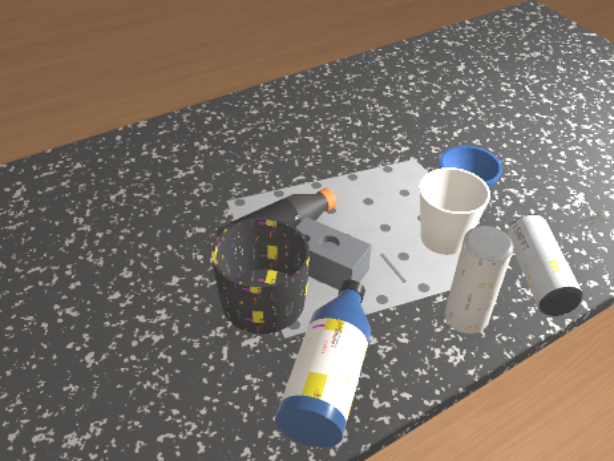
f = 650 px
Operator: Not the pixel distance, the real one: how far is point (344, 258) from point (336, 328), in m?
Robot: 0.127 m
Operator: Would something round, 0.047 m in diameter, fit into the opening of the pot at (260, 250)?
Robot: yes
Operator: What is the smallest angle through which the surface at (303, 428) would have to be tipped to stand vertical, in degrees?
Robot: 0°
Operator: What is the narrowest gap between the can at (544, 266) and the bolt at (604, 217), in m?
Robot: 0.062 m
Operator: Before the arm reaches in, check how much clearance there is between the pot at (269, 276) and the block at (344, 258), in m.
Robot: 0.010 m
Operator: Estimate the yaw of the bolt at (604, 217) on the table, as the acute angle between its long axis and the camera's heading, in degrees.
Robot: 62°
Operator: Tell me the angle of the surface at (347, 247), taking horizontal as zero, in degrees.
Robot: 0°
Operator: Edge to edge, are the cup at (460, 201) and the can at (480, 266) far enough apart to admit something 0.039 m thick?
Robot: yes
